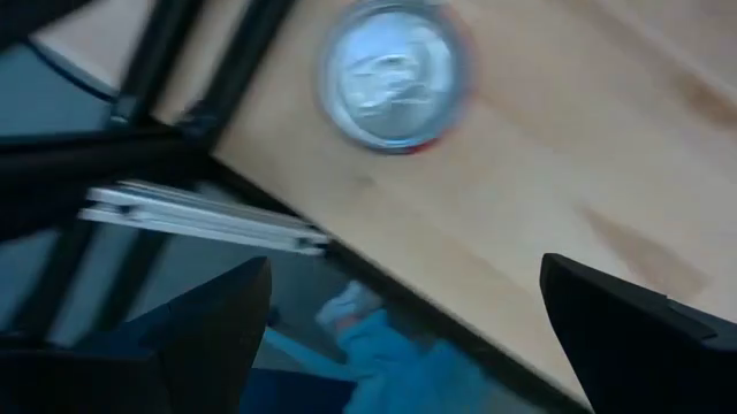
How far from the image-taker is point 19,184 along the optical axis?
0.140 m

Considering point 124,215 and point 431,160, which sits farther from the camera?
point 431,160

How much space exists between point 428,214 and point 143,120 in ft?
0.709

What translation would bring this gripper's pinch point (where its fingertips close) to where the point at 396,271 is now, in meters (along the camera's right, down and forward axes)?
(0.010, 0.029, 0.183)

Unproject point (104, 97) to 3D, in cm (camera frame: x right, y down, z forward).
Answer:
(-19.8, -8.4, 27.4)

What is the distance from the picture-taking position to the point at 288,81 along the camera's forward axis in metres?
0.263

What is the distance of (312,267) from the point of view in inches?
11.71

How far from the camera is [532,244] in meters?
0.275

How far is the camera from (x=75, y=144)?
164mm

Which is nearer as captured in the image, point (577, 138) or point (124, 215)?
point (124, 215)

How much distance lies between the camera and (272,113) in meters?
0.270

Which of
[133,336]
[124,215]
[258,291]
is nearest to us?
[133,336]

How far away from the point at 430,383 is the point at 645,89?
277 mm

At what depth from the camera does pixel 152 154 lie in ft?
0.687

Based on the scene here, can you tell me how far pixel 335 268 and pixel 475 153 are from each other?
0.137m

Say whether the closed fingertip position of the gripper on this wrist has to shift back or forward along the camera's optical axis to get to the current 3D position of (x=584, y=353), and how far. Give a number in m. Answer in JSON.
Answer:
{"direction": "back", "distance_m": 0.022}

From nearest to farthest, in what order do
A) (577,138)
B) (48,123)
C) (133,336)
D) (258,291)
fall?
1. (133,336)
2. (258,291)
3. (577,138)
4. (48,123)

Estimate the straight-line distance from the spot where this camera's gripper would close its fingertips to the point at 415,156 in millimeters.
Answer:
169

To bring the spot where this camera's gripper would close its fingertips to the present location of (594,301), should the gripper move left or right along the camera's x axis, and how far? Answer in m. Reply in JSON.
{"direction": "right", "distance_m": 0.040}

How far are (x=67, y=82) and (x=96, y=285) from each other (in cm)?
16.2

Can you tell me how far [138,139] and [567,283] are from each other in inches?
8.55

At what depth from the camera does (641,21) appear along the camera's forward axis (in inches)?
9.12

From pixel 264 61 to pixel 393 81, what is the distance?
0.516 ft

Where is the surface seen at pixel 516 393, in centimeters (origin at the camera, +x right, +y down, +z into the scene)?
(12.1, 15.4, 30.9)

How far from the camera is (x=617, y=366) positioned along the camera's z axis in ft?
0.253

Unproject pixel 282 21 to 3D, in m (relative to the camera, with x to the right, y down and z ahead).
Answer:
(-0.059, -0.127, 0.250)

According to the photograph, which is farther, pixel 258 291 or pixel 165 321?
pixel 258 291
